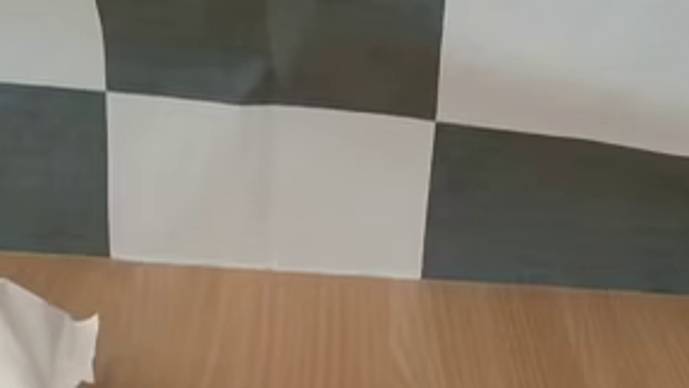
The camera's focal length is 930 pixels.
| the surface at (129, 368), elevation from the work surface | 0.0 cm |
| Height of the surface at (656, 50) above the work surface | 12.9 cm |
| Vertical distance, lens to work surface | 23.5 cm |
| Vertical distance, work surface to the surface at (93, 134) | 6.3 cm |
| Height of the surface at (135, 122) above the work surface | 7.1 cm |
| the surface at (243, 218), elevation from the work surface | 2.6 cm |
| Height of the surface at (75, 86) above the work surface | 8.6 cm |
